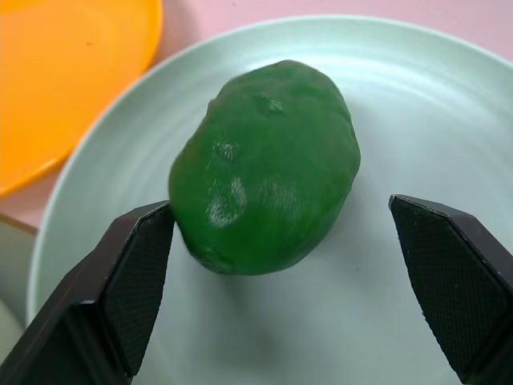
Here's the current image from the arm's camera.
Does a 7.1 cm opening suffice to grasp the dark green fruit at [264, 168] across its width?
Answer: yep
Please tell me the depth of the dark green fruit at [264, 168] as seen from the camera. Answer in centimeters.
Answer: Along the camera's viewing axis, the dark green fruit at [264, 168] is 7.9 cm out.
